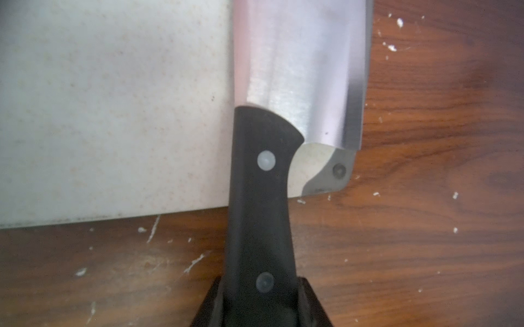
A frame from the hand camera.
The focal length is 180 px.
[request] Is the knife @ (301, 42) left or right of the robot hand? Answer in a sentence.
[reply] Horizontally, the knife @ (301, 42) is offset from the gripper to the right.
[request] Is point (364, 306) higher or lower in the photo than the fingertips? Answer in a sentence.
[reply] Point (364, 306) is lower in the photo.
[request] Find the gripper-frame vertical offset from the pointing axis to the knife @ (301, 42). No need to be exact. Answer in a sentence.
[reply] Viewed through the wrist-mounted camera, the knife @ (301, 42) is displaced vertically from the gripper's boresight by 10 cm up.
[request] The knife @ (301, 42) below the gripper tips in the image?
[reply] No.
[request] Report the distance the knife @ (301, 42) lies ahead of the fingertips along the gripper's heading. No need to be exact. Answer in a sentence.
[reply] Counting only the direction the gripper points, the knife @ (301, 42) is ahead of the jaw tips by 5 cm.
